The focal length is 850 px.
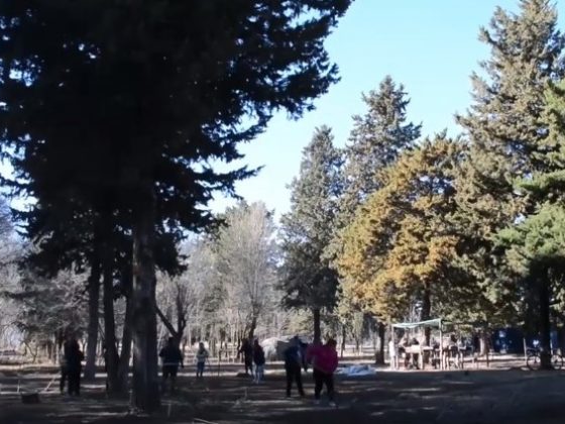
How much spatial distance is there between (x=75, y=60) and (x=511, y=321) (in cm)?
3824

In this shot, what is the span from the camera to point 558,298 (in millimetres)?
44392

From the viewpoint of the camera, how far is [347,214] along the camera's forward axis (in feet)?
212

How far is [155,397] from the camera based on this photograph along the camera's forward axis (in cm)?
1911

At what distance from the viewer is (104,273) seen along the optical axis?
1159 inches

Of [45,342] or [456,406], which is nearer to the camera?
[456,406]

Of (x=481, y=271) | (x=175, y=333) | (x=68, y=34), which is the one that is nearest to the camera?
(x=68, y=34)

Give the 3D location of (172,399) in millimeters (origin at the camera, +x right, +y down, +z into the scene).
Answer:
(-3187, 5400, 24590)

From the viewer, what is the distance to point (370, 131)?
214 ft

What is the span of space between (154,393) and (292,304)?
50504 millimetres

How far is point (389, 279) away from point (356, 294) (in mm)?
5411

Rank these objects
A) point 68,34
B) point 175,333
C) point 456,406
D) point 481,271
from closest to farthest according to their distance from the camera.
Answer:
point 68,34 → point 456,406 → point 175,333 → point 481,271

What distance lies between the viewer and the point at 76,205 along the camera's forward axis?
65.6 ft

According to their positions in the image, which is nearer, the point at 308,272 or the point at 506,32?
the point at 506,32

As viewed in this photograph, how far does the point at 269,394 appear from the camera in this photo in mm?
27500

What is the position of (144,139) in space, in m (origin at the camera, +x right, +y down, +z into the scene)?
(-2.88, -1.51, 17.82)

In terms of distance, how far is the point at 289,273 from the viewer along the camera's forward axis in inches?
2788

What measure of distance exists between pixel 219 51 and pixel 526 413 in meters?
10.4

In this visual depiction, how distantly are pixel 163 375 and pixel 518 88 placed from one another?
24.6m

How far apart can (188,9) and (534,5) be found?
32164mm

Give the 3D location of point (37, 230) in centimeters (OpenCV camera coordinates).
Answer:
(-832, 63, 2897)

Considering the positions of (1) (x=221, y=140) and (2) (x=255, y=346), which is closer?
(1) (x=221, y=140)

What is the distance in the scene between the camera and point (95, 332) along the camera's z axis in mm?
38615
